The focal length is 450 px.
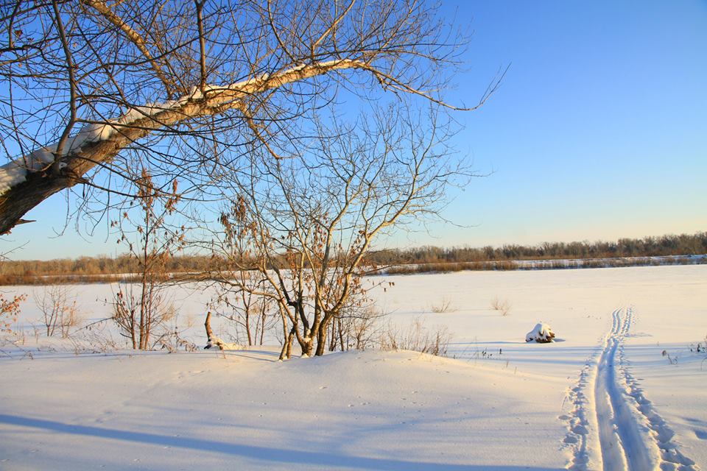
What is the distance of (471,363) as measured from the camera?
21.8 ft

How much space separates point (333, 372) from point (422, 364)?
1.20 metres

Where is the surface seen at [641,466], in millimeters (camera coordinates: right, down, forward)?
(2140, 1719, 3311)

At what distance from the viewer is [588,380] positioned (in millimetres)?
6406

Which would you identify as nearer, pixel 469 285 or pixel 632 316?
pixel 632 316

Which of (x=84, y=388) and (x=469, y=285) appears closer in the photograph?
(x=84, y=388)

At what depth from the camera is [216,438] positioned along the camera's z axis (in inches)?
141

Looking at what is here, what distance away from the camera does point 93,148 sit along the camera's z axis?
11.0ft

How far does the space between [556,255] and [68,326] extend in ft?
225

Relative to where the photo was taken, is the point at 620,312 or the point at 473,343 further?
the point at 620,312

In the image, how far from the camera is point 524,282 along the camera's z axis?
33938 millimetres

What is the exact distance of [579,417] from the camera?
14.3ft

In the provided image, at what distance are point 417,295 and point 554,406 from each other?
2264cm

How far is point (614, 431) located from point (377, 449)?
232 centimetres

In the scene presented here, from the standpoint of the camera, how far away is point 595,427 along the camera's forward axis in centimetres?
411

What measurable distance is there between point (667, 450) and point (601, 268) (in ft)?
166

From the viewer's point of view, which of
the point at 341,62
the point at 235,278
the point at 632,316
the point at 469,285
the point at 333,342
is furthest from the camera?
the point at 469,285

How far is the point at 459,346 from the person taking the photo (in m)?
11.5

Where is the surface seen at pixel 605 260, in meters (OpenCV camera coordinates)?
(30.45, 3.08, 54.00)

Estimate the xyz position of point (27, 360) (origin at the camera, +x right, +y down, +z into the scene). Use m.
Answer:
(-4.76, 1.82, 6.52)

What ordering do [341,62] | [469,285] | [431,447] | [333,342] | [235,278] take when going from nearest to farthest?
[431,447]
[341,62]
[235,278]
[333,342]
[469,285]

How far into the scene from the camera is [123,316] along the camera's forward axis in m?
10.9

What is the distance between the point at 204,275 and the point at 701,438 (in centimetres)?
630
